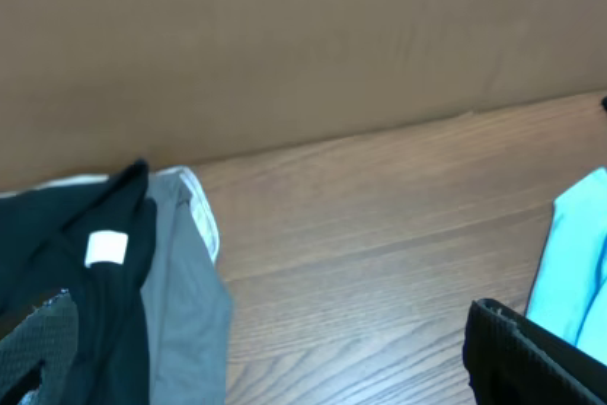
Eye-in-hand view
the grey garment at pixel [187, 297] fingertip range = 36.1 centimeters
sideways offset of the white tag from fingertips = Left by 13.6 centimeters
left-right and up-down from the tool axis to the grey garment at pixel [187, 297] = Left by 7.9 centimeters / down by 24.1 centimeters
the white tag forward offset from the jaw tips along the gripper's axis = 23.8 centimeters
